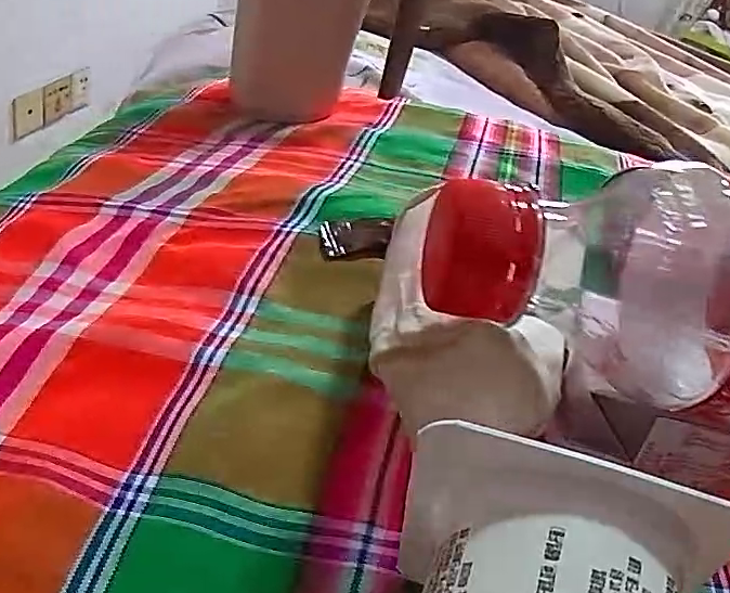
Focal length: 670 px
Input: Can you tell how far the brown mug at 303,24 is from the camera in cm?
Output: Roughly 37.2 cm
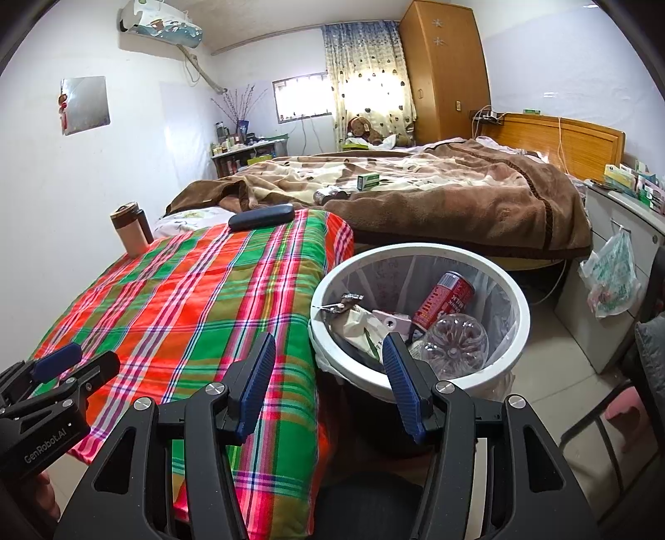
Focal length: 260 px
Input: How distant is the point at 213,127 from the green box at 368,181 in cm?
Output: Roughly 227.4 cm
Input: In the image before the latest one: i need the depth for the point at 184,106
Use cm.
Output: Roughly 41.2 cm
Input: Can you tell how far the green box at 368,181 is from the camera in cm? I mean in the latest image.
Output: Roughly 89.7 cm
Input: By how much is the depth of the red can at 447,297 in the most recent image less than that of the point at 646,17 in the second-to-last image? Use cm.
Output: 209.2 cm
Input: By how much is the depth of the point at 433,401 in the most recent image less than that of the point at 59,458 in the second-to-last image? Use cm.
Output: 9.4 cm
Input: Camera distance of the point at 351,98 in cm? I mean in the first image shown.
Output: Roughly 45.4 cm
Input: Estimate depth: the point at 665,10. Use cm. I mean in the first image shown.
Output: Roughly 231.9 cm
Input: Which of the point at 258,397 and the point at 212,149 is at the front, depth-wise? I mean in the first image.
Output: The point at 258,397
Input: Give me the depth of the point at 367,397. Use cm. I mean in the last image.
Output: Roughly 21.7 cm
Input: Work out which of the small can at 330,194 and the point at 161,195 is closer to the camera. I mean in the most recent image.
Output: The small can at 330,194
